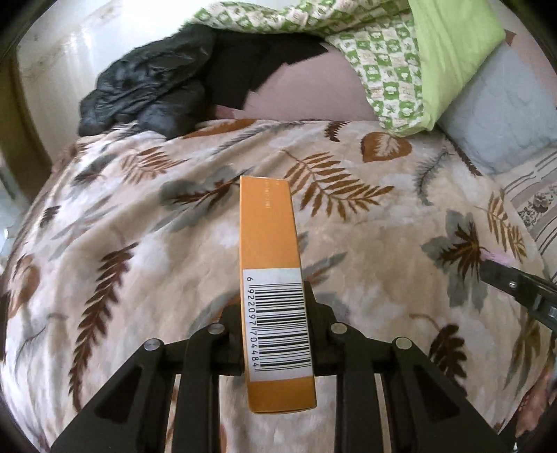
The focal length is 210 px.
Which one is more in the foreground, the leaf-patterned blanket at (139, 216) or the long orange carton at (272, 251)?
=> The long orange carton
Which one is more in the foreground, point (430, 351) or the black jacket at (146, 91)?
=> Point (430, 351)
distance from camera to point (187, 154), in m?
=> 0.354 metres
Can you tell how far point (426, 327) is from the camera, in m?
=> 0.152 metres
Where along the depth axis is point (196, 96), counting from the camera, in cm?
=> 36.5 centimetres
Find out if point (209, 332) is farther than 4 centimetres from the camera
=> Yes
